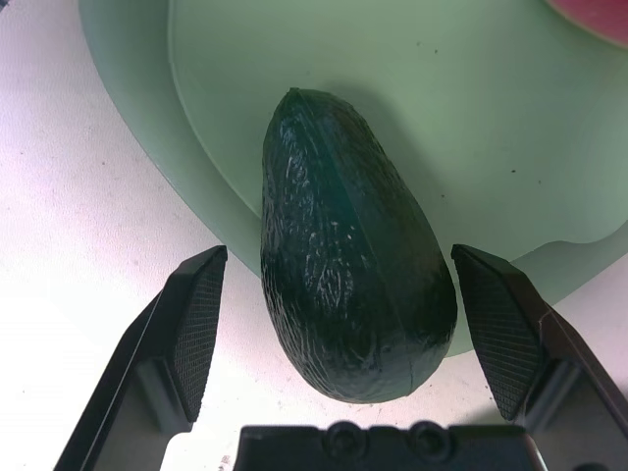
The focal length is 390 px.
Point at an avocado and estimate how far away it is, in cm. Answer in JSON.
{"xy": [353, 255], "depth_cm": 8.9}
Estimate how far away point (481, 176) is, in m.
0.144
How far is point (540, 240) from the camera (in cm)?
14.9
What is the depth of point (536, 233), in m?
0.148
